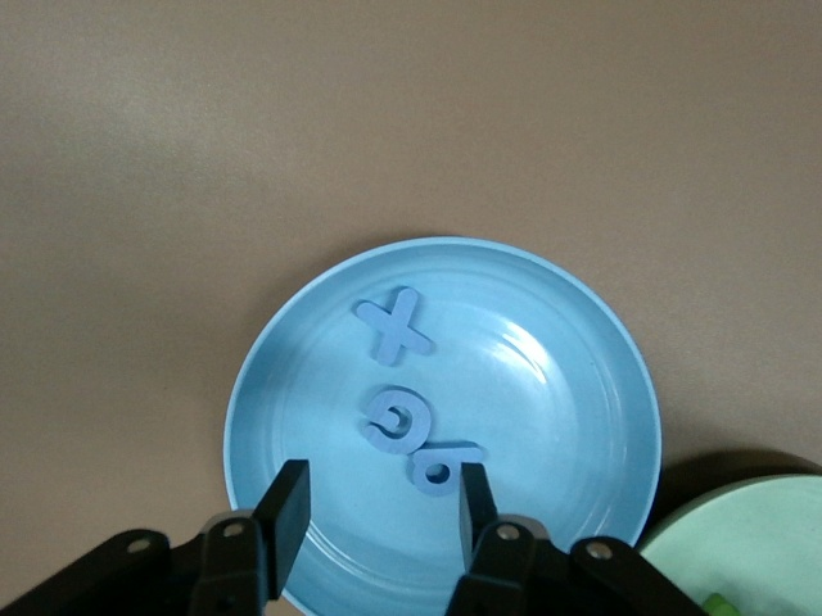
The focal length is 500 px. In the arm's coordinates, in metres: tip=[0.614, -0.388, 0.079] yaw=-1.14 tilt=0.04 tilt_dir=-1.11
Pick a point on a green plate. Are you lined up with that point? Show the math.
Green plate: pixel (746, 542)
Where the gripper would land: (386, 432)
Gap right in the picture ≈ 0.182 m
Gap up in the picture ≈ -0.065 m
Picture right, in the arm's axes = (cos(yaw), sin(yaw)) = (cos(-1.14), sin(-1.14)) = (0.418, -0.909)
Picture up, in the arm's axes = (-sin(yaw), cos(yaw)) = (0.909, 0.418)
Move = gap right × picture right + gap up × picture up = 0.182 × (0.418, -0.909) + (-0.065) × (0.909, 0.418) = (0.017, -0.193) m
New position = tip + move = (0.614, -0.388) + (0.017, -0.193) = (0.631, -0.581) m
Length of the move = √(0.017² + (-0.193)²) = 0.194 m
Lined up (within 0.02 m)? 0.194 ≥ 0.02, so no
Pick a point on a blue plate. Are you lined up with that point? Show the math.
Blue plate: pixel (464, 345)
Where the gripper would land: (386, 432)
Gap right in the picture ≈ 0.038 m
Gap up in the picture ≈ 0.040 m
Picture right, in the arm's axes = (cos(yaw), sin(yaw)) = (cos(-1.14), sin(-1.14)) = (0.418, -0.909)
Picture up, in the arm's axes = (-sin(yaw), cos(yaw)) = (0.909, 0.418)
Move = gap right × picture right + gap up × picture up = 0.038 × (0.418, -0.909) + 0.040 × (0.909, 0.418) = (0.052, -0.018) m
New position = tip + move = (0.614, -0.388) + (0.052, -0.018) = (0.666, -0.406) m
Length of the move = √(0.052² + (-0.018)²) = 0.055 m
Lined up (within 0.02 m)? 0.055 ≥ 0.02, so no
